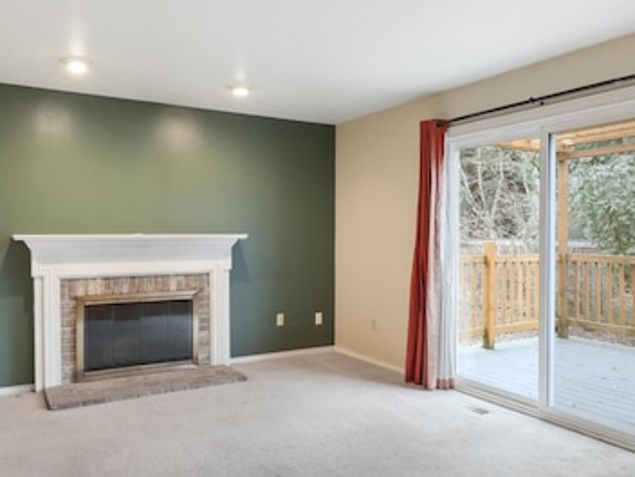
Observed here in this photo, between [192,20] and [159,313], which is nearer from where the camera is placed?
[192,20]

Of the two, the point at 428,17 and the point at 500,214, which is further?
the point at 500,214

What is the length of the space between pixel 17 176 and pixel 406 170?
330 centimetres

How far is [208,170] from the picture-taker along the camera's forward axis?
16.9 feet

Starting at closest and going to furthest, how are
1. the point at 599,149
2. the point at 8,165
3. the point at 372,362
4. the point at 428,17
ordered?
the point at 428,17
the point at 599,149
the point at 8,165
the point at 372,362

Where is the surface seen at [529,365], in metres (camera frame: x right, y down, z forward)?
(1.83, 1.09, 4.68)

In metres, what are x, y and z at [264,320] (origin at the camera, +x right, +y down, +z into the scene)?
(-0.54, 0.82, 5.44)

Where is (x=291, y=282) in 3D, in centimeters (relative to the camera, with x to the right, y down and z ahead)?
(-28, 45, 559)

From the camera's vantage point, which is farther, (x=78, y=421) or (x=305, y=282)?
(x=305, y=282)

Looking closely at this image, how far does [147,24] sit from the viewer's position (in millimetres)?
3043

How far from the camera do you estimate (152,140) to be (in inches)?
191

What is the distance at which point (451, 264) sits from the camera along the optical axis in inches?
177

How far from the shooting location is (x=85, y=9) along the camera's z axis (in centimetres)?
284

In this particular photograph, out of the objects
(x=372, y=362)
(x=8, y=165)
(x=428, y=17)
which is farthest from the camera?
(x=372, y=362)

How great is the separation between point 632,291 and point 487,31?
1.88m

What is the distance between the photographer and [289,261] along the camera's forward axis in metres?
5.59

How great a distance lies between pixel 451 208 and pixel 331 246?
171cm

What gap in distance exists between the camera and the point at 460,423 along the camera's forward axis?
3652mm

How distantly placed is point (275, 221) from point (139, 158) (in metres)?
1.46

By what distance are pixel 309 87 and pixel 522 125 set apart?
1.67 meters

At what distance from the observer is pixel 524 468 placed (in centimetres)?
297

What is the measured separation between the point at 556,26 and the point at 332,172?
3087mm

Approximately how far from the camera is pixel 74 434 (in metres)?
3.42
